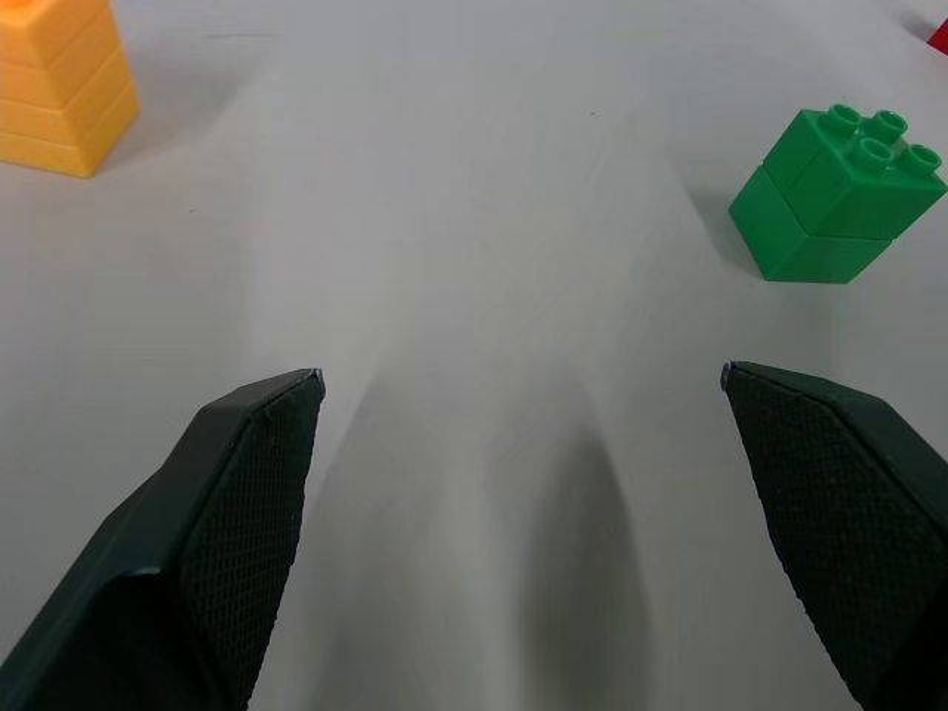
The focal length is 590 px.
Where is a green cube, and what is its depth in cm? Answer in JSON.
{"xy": [833, 196], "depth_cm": 15.0}
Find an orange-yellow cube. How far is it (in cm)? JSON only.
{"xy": [58, 82], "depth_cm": 12.5}
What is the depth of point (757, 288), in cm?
16.9
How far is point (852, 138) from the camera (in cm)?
15.5
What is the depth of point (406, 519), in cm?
10.9
